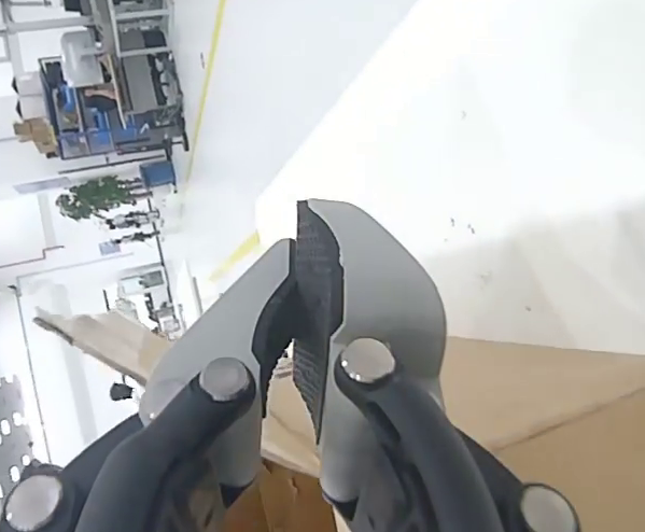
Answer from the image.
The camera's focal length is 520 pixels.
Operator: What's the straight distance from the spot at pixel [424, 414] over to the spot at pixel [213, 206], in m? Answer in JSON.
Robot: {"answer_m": 5.40}
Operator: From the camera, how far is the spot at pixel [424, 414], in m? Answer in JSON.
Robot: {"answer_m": 0.08}
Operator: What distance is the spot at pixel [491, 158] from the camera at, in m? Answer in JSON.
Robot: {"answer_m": 0.30}
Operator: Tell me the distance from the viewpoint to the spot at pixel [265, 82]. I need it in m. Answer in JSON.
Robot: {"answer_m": 2.76}
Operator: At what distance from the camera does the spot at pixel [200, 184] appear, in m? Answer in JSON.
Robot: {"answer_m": 5.56}
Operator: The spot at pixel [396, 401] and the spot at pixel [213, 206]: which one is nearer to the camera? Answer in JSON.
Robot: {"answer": "spot at pixel [396, 401]"}
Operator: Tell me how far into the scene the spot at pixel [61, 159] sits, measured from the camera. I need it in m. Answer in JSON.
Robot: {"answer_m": 5.85}
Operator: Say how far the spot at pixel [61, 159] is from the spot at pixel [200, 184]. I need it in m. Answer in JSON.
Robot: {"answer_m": 1.78}
